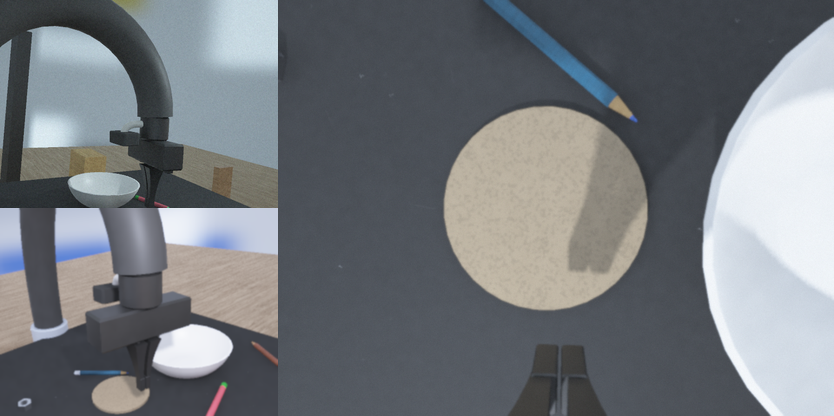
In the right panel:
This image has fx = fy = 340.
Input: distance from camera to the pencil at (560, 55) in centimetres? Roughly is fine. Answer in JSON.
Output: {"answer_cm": 15}
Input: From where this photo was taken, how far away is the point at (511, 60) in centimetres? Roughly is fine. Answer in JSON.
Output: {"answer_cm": 16}
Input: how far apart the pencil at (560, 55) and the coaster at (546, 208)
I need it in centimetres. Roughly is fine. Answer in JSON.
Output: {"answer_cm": 7}
